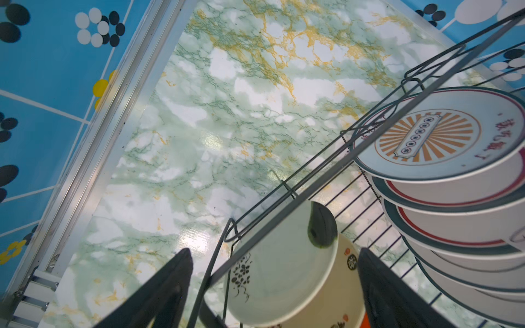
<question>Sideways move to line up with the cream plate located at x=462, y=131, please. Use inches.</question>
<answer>8in to the right.</answer>
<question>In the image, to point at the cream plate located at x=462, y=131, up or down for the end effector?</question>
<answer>Up.</answer>
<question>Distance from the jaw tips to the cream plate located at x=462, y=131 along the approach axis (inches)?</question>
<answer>Around 5in.</answer>
